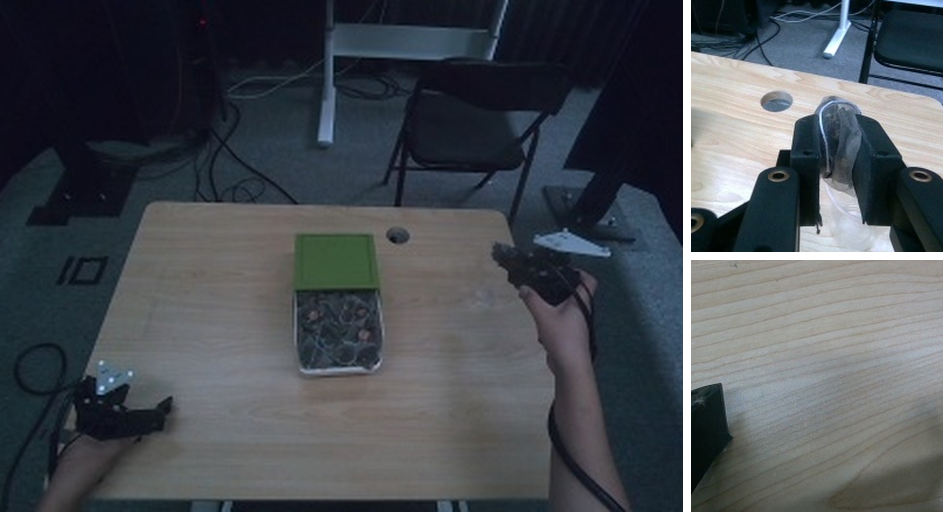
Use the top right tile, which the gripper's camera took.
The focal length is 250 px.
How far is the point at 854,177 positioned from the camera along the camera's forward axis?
0.094m

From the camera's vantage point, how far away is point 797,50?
162.6cm

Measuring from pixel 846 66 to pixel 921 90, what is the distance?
17.22 inches

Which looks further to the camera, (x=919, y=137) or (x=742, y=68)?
(x=742, y=68)

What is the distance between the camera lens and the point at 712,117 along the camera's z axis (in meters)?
0.368

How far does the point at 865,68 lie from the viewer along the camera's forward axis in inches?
37.08

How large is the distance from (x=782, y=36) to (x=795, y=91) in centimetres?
146.6

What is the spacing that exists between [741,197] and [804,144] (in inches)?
8.98

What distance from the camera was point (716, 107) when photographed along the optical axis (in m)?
0.383

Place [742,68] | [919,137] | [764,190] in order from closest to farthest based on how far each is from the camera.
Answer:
[764,190]
[919,137]
[742,68]

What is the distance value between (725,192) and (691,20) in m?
1.526

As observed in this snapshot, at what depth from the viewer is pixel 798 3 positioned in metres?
2.090

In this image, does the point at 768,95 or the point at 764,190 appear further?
the point at 768,95

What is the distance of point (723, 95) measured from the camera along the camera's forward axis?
40.3 centimetres

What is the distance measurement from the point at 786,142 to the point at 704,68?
0.236m

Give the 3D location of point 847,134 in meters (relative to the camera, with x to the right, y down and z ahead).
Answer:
(0.012, 0.003, 0.097)

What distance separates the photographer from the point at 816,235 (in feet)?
0.844

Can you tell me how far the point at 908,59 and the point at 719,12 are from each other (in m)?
1.166

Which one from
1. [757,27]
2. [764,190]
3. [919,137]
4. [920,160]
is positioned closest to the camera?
[764,190]

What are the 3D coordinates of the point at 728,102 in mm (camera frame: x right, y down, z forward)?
(-138, -37, 392)

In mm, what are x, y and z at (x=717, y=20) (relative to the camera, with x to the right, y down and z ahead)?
(-592, -627, 1481)

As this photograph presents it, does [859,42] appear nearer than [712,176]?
No

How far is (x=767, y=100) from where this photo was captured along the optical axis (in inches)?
16.24
